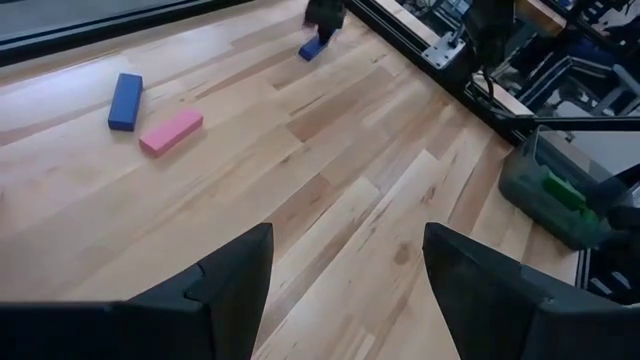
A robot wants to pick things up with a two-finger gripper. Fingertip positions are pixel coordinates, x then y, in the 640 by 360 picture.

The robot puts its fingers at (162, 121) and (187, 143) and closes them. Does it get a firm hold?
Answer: Yes

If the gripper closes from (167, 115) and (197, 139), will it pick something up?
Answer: Yes

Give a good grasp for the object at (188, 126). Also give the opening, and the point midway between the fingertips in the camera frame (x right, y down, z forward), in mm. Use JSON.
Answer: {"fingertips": [[159, 122], [188, 144]], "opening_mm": 44, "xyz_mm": [-175, -58, 380]}

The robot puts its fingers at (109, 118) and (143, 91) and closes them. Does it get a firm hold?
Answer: No

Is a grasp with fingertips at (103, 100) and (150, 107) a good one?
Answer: Yes

